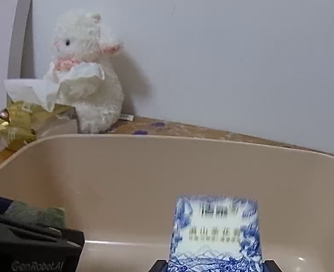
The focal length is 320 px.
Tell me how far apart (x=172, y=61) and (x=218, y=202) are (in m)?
0.485

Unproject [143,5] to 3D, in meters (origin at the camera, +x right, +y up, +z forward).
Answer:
(-0.052, 0.252, 0.588)

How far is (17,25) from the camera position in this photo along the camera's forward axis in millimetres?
663

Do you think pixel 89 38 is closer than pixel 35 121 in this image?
No

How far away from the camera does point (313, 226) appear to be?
0.274 metres

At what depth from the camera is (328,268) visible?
24.8 centimetres

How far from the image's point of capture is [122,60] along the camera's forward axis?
0.647 m

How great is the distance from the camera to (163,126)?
2.067 ft

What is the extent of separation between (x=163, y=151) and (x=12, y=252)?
199mm

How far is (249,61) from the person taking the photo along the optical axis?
55.1 cm

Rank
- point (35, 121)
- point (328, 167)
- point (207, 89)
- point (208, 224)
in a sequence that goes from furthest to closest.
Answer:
1. point (207, 89)
2. point (35, 121)
3. point (328, 167)
4. point (208, 224)

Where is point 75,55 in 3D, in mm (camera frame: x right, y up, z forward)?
(-166, 147, 555)

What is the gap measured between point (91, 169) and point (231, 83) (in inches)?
14.18

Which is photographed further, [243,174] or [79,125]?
[79,125]

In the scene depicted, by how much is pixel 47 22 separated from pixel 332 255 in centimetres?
71.6

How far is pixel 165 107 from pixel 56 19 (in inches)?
12.95

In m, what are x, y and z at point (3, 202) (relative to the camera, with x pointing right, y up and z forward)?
(-0.108, -0.038, 0.188)

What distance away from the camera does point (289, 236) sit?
0.949 ft

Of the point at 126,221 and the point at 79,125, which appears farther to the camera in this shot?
the point at 79,125

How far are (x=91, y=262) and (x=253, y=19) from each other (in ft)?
1.491

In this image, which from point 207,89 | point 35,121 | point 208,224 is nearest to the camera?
point 208,224

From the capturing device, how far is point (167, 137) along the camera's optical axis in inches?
11.11

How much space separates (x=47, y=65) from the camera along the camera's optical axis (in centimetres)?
72.7
